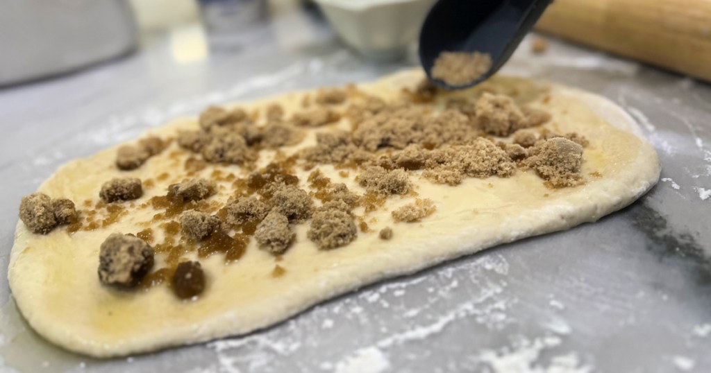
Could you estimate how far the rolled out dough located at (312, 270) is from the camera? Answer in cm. 37.8 centimetres.
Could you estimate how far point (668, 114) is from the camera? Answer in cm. 51.8 centimetres.
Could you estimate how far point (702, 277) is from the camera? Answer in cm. 36.9 centimetres.
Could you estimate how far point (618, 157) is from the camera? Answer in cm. 43.1 centimetres.
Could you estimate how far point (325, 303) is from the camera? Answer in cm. 37.4 centimetres.
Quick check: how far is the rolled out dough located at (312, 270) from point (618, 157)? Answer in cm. 21.0 centimetres.
